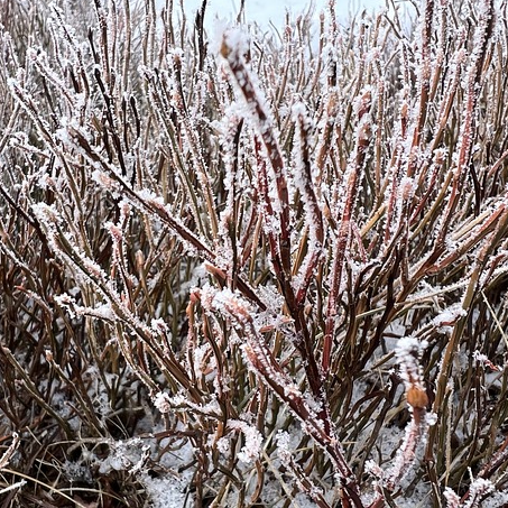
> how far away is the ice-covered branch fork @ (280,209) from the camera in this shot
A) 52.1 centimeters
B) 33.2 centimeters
B
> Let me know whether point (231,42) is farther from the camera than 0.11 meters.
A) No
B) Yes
B
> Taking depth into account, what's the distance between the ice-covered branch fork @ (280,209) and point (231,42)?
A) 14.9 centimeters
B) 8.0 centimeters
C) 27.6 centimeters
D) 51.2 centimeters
B
